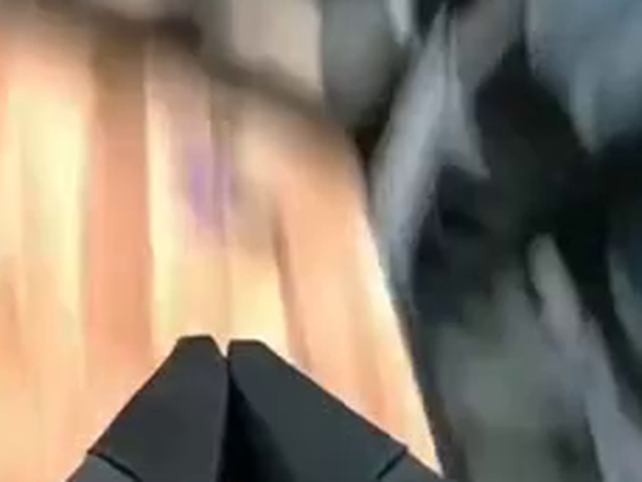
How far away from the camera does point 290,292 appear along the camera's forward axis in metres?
0.572

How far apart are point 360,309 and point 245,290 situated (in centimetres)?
9.2

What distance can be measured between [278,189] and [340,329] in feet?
0.406

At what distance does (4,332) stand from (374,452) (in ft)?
1.209

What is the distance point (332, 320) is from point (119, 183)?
0.516 ft

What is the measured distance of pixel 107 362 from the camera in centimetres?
43.7

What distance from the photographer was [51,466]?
37.7cm

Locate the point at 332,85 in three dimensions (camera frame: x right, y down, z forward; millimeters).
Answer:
(6, -126, 747)

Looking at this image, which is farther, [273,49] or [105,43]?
[273,49]

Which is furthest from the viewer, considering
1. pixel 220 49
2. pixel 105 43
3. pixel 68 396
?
pixel 220 49

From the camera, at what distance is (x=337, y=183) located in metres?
0.703

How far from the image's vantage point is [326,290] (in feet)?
1.962

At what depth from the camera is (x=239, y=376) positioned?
0.091 meters

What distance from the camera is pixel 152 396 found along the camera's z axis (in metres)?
0.084

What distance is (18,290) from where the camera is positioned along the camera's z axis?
1.425 ft

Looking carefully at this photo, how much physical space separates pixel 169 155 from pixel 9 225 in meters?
0.158

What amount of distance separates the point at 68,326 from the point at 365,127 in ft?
1.167

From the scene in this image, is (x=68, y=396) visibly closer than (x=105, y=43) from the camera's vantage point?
Yes

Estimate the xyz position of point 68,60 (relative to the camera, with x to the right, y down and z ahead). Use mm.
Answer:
(-173, -124, 601)

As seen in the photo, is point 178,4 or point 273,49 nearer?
point 178,4

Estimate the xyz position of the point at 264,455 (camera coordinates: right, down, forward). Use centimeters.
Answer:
(-0.5, 1.9, 8.0)

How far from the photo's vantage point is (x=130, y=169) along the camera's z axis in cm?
56.0

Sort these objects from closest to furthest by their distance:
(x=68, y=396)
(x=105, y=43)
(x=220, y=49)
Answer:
(x=68, y=396)
(x=105, y=43)
(x=220, y=49)
